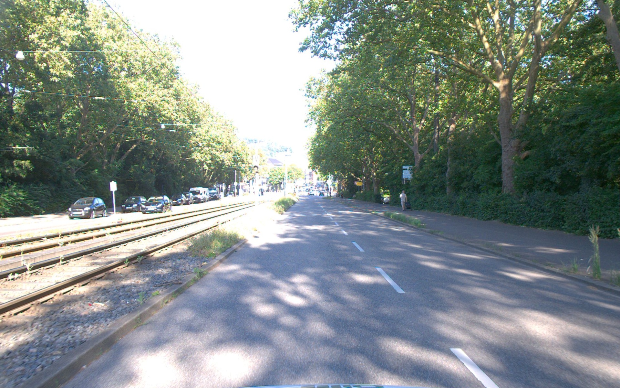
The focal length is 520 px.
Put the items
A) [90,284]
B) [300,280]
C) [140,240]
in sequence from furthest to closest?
[140,240] > [300,280] > [90,284]

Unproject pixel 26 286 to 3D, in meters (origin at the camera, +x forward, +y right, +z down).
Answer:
(8.72, -4.82, 1.53)

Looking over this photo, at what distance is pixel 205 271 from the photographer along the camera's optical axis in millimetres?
9746

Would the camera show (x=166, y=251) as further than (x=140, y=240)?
No

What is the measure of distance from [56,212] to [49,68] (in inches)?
809

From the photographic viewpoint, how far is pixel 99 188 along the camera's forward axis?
55365 mm

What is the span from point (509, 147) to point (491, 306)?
19769mm

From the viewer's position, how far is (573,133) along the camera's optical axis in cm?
1953

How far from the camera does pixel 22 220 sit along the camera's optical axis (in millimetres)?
36249

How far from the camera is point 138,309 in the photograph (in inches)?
265

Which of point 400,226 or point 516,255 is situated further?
point 400,226

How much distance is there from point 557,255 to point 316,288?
24.3 ft

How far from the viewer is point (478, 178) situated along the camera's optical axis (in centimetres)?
2826

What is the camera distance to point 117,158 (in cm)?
6756

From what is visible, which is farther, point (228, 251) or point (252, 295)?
point (228, 251)

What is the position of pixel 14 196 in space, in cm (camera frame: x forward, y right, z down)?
(3682, -2123, 36)

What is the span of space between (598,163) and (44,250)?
56.2 ft

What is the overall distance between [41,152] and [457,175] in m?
32.1

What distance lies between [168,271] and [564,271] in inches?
314

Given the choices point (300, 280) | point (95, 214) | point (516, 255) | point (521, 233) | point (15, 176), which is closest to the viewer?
point (300, 280)

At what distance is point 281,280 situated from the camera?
9.53 meters

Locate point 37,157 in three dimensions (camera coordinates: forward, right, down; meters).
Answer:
(38.65, -20.59, -2.35)

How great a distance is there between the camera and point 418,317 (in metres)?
6.75
